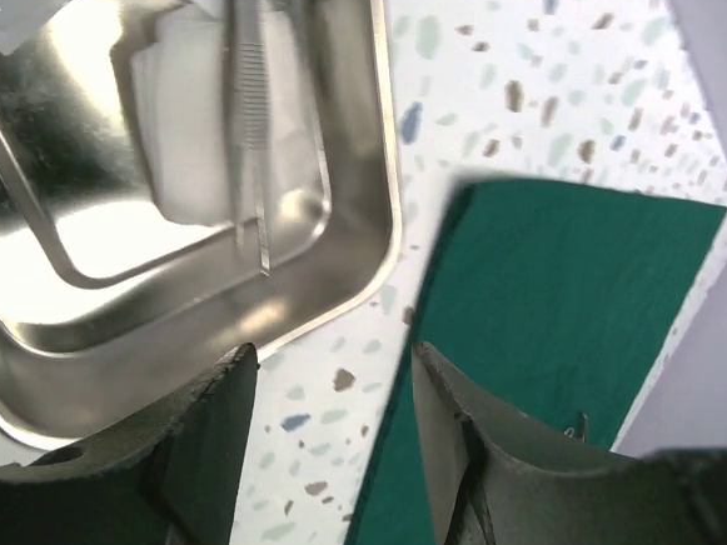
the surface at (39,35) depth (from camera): 14 centimeters
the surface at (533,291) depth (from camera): 41 centimeters
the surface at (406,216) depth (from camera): 28 centimeters
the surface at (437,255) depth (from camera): 31 centimeters
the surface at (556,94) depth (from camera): 32 centimeters
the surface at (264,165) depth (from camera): 19 centimeters
